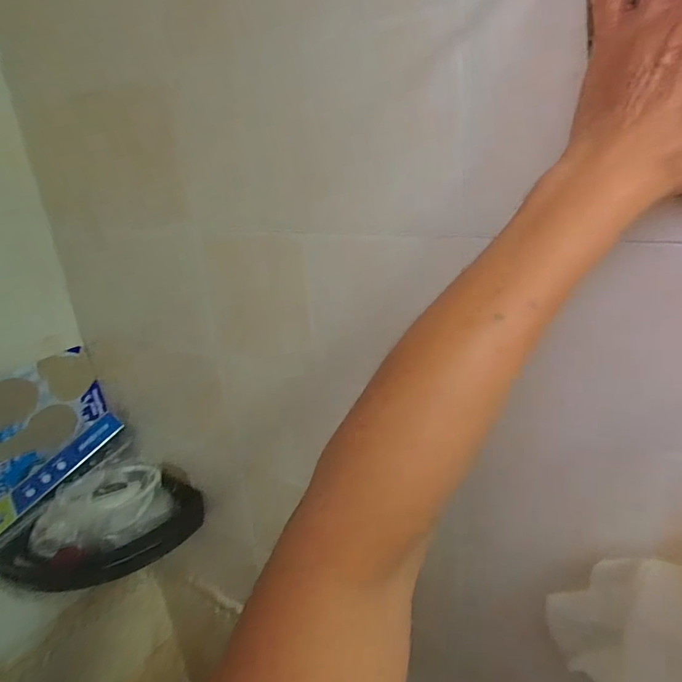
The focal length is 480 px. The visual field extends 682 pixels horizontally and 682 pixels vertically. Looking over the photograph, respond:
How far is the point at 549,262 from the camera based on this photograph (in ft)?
0.757

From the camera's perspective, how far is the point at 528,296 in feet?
0.742

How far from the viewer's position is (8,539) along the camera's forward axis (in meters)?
0.586

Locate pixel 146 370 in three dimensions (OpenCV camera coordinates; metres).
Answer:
(-0.288, 0.043, 0.718)

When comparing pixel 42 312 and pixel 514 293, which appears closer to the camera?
pixel 514 293

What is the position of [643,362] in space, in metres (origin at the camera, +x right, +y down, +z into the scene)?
(0.226, 0.016, 0.362)

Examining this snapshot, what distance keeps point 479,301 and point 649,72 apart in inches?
5.55

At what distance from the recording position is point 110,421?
2.324 feet

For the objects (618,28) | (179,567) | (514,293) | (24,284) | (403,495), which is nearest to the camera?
(403,495)

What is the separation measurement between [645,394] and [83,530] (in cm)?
64.9

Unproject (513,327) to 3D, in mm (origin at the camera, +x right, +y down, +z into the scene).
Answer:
(80, -6, 225)

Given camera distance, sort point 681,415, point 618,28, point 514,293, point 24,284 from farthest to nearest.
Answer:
point 24,284 > point 681,415 > point 618,28 > point 514,293

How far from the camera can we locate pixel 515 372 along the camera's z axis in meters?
0.230

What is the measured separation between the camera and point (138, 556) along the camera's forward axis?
0.631 metres

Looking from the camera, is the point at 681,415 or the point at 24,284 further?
the point at 24,284

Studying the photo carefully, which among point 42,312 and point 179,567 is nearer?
point 42,312

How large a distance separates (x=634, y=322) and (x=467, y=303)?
0.203 meters

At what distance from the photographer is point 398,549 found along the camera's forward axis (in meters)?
0.205

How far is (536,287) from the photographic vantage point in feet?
0.747

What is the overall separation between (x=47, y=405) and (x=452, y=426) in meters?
0.648

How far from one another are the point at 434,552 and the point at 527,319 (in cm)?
30.3

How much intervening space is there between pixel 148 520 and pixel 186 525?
0.178 feet

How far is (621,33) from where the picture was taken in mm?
251
